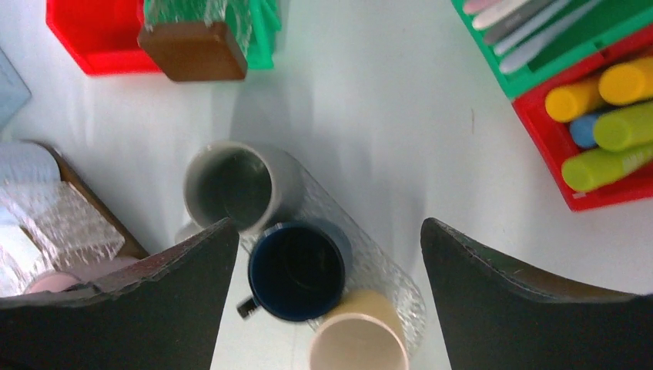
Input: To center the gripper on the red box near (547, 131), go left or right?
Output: Right
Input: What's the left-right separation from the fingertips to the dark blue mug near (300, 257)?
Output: Left 31 mm
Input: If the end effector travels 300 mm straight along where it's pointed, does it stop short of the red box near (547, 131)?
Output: Nope
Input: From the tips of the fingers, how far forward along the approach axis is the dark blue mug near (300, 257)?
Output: About 89 mm
